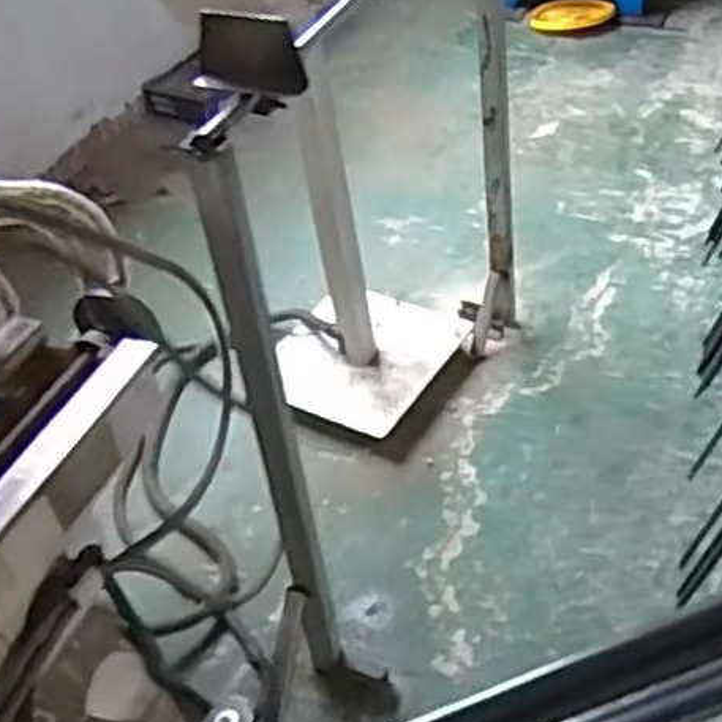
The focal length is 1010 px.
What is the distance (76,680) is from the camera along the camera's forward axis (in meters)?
1.463

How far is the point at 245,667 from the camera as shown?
5.657 feet

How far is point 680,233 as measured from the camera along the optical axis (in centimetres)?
252.5

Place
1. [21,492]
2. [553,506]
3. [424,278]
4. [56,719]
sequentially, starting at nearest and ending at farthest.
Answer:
1. [21,492]
2. [56,719]
3. [553,506]
4. [424,278]

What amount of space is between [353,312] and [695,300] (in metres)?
0.818

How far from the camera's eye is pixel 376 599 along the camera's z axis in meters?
1.849

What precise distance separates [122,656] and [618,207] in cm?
178.2

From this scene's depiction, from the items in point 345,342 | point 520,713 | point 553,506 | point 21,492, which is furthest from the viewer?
point 345,342

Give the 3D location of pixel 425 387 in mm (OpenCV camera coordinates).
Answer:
(140, 56, 2165)

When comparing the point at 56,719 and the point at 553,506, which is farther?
the point at 553,506

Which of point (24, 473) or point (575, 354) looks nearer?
point (24, 473)

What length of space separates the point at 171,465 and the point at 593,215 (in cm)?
131.5

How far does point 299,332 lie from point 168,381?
358 millimetres

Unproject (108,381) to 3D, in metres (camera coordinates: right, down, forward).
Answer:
(-0.354, 0.027, 1.432)

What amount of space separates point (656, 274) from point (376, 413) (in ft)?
2.739

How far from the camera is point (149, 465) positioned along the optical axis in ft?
6.909

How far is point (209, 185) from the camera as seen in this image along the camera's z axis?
1.106 metres

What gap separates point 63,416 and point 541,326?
124.6 cm

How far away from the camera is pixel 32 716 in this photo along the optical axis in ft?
4.565

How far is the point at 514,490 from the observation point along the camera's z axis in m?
1.984

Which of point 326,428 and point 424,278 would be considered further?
point 424,278

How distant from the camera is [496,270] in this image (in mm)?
2240

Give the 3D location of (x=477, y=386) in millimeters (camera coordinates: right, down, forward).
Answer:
(256, 54, 2204)
